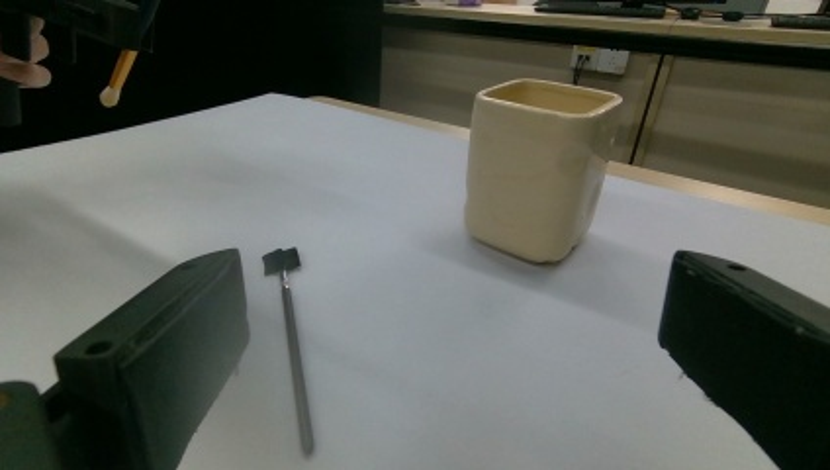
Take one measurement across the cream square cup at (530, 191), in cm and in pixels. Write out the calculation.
Real span ≈ 13.4 cm
Opposite edges: (517, 257), (552, 82)
Span in the image = √((552 - 517)² + (257 - 82)²) = 178 px
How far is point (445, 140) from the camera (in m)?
0.53
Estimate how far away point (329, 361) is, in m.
0.23
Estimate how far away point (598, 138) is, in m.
0.26
